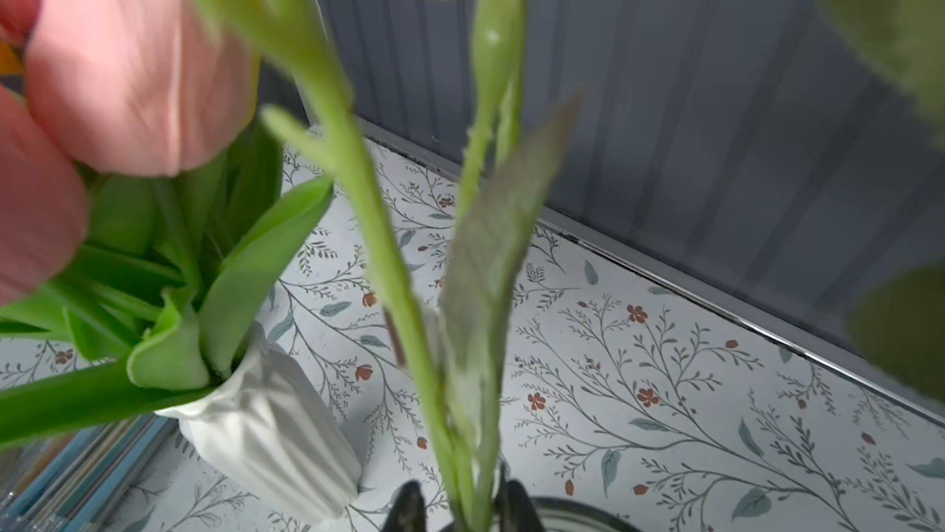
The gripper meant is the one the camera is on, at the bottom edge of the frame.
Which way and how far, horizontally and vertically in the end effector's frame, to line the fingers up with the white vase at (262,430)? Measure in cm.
Shift 9.8 cm left and 7.3 cm down.

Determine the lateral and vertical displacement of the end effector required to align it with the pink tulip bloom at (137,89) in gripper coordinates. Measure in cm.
You'd move 6.0 cm left and 7.8 cm up.

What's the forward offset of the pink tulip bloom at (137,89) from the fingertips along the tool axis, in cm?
2.0 cm in the pointing direction.

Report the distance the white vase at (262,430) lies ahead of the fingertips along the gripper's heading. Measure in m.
Estimated 0.087 m.

